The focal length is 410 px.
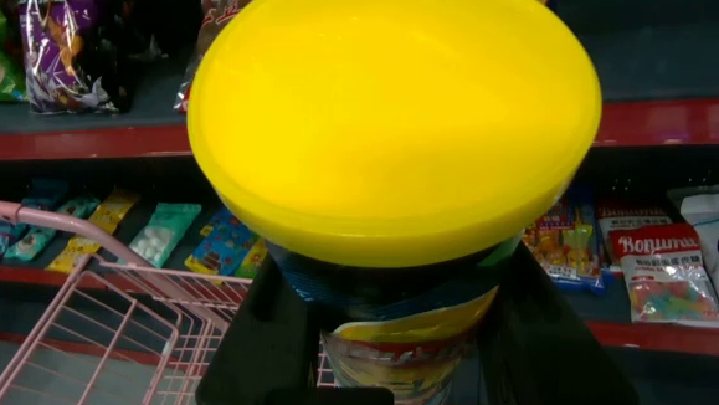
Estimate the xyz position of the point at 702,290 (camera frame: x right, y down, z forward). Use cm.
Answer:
(53.4, 13.6, 61.7)

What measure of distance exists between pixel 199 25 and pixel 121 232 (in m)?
0.584

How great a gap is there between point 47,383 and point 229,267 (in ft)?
3.175

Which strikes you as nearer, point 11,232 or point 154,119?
point 154,119

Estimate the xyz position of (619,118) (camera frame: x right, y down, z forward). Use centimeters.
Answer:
(24.0, -7.7, 37.1)

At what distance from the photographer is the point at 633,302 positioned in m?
0.638

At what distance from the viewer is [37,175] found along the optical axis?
1.183 m

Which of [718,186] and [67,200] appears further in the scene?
[67,200]

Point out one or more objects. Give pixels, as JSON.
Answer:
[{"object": "pink cart", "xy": [101, 306]}, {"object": "yellow-lidded can", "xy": [393, 108]}]

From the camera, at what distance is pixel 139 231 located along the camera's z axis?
0.978 meters

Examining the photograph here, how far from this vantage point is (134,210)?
102.9cm

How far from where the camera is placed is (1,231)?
1053mm

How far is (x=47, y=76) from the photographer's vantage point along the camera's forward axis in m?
0.579

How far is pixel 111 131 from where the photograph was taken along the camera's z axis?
55.6 cm

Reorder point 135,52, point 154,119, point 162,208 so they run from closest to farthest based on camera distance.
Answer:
point 154,119
point 135,52
point 162,208

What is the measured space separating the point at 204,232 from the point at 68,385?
86.4 cm

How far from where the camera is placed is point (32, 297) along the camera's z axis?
4.477 feet

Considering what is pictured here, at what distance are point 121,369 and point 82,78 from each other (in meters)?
1.046
